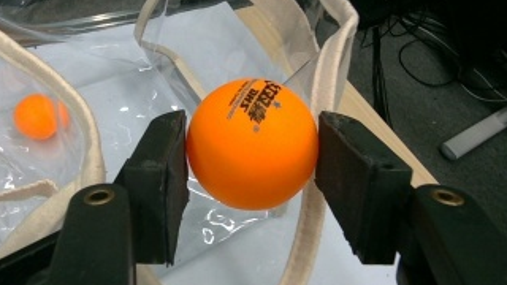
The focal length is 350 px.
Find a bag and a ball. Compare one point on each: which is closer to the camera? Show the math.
Bag: at (86, 159), depth ~ 10.8 cm
Ball: at (251, 144), depth ~ 8.5 cm
Depths: 8.5 < 10.8
Closer to the camera: ball
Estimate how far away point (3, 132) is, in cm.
30.7
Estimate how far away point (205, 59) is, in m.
0.404
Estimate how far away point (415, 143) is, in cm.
123.6
